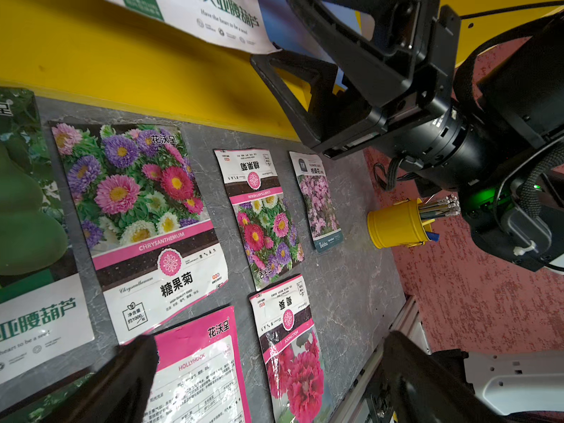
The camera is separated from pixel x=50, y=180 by 16.5 cm.
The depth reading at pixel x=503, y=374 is 34.7 cm.
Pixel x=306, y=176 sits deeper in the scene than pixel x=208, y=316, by 19.6 cm.
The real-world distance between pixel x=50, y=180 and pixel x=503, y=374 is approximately 55.9 cm.
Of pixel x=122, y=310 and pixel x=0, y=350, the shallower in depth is pixel x=0, y=350.
